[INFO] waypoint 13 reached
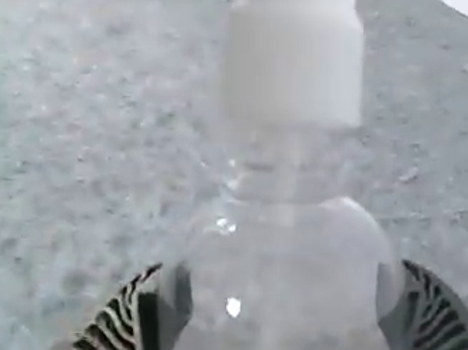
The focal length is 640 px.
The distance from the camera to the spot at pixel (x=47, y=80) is 39 centimetres.
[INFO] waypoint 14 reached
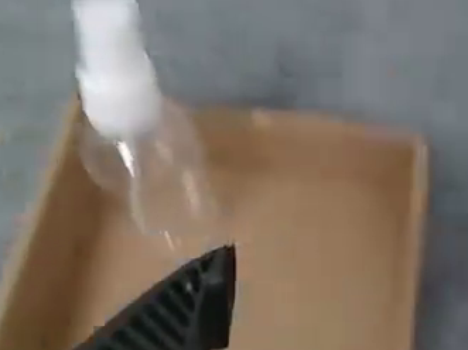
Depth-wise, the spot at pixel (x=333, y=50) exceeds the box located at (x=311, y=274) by 8 centimetres.
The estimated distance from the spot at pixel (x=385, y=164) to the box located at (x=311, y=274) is 7 centimetres.
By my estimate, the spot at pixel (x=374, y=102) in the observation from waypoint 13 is 42 centimetres from the camera.
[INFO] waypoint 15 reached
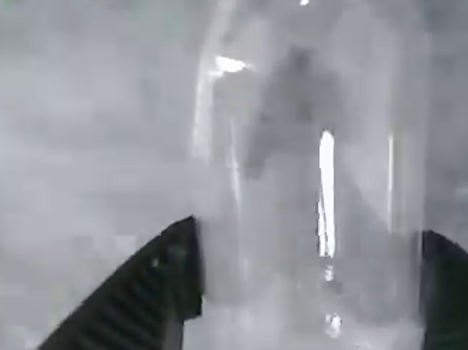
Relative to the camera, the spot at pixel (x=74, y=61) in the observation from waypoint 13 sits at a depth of 40 centimetres.
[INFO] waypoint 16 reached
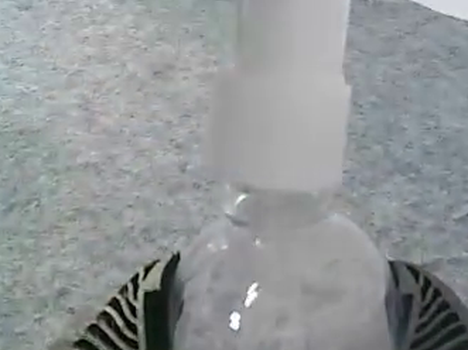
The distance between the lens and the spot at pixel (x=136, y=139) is 37 centimetres.
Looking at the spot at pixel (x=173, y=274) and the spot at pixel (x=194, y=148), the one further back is the spot at pixel (x=194, y=148).
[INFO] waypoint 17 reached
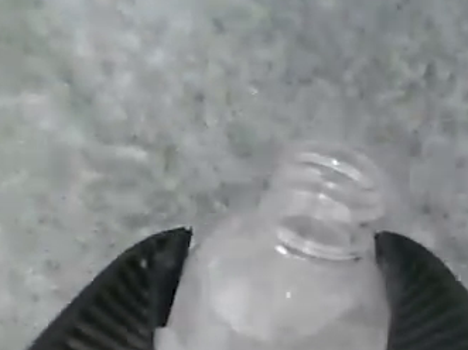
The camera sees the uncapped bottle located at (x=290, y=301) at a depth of 15 centimetres.
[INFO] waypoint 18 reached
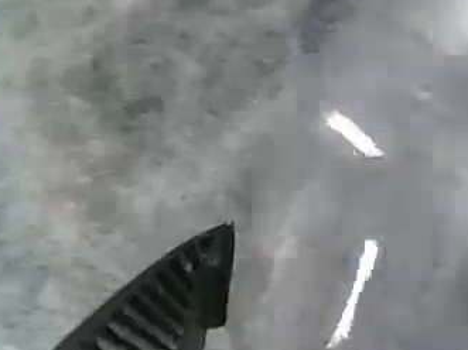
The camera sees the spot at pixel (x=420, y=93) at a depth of 13 centimetres.
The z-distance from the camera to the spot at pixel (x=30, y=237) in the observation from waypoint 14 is 33 centimetres.
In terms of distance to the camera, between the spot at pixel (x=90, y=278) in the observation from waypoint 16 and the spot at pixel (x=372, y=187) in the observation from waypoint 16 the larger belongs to the spot at pixel (x=372, y=187) in the observation from waypoint 16.
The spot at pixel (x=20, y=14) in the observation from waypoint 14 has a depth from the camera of 47 centimetres.
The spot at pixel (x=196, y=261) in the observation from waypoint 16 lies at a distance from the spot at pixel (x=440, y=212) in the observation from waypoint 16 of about 23 centimetres.
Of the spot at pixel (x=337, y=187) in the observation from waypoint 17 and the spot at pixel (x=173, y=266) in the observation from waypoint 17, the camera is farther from the spot at pixel (x=337, y=187) in the observation from waypoint 17.
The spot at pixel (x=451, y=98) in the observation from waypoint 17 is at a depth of 14 centimetres.
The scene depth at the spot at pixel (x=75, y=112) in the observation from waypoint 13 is 37 centimetres.
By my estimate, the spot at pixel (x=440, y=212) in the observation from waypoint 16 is 32 centimetres from the camera.
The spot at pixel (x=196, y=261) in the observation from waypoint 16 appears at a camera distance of 12 centimetres.
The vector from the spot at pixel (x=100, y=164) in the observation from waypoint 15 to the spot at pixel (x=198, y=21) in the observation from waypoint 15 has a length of 4 centimetres.
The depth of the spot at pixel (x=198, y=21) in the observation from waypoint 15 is 13 centimetres.
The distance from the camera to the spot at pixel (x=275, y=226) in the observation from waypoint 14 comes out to 37 centimetres.
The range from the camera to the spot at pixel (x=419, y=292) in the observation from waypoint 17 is 11 centimetres.
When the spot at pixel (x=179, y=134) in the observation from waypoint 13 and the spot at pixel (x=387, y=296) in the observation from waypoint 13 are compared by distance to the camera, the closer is the spot at pixel (x=387, y=296) in the observation from waypoint 13.
